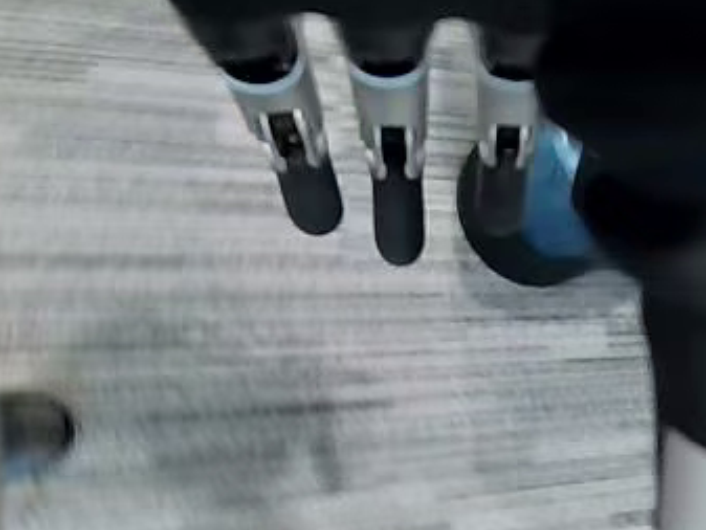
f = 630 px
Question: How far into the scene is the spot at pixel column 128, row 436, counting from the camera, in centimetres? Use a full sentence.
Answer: From the viewpoint of this photo, the spot at pixel column 128, row 436 is 53.6 centimetres away.

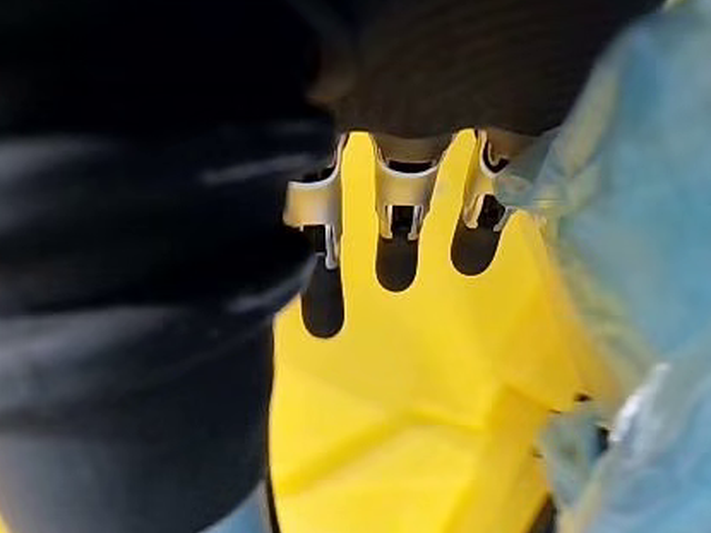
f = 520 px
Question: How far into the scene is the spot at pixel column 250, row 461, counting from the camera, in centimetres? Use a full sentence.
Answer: From the viewpoint of this photo, the spot at pixel column 250, row 461 is 6.2 centimetres away.

